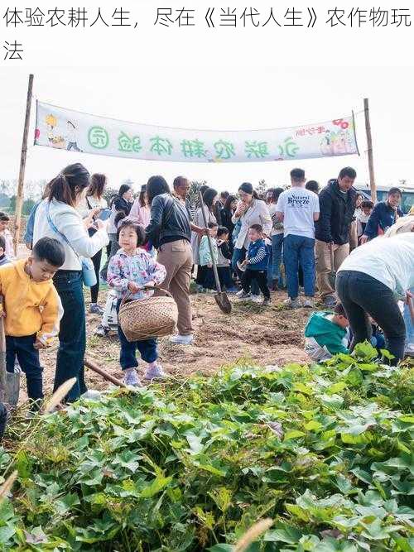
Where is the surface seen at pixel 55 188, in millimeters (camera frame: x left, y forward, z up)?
(961, 3641, 558)

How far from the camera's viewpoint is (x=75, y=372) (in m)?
3.79

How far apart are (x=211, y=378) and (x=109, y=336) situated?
11.3 ft

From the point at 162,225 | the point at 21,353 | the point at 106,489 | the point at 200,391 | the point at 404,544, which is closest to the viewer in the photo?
the point at 404,544

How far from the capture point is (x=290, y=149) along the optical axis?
10.3 meters

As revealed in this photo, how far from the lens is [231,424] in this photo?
2100 mm

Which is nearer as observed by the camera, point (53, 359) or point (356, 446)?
point (356, 446)

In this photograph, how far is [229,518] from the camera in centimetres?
174

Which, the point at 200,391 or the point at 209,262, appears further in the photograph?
the point at 209,262

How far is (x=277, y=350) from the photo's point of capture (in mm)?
5941

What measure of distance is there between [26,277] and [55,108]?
587 centimetres

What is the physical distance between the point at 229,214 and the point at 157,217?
15.1ft

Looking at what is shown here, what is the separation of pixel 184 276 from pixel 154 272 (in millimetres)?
958

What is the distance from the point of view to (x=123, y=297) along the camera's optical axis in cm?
458

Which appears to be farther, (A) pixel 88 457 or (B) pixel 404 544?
(A) pixel 88 457

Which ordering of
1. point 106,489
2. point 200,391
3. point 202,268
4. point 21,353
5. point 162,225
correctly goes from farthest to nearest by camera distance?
point 202,268 → point 162,225 → point 21,353 → point 200,391 → point 106,489

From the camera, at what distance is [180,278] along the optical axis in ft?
18.7

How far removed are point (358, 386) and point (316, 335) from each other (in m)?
1.43

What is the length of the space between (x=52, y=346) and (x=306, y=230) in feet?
11.6

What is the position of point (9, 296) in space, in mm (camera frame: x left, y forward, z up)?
(1196, 3469, -125)

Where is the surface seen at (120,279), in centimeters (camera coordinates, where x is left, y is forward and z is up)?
(69, 460, -3)

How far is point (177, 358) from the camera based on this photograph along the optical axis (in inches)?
220

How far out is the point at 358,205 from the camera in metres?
10.7
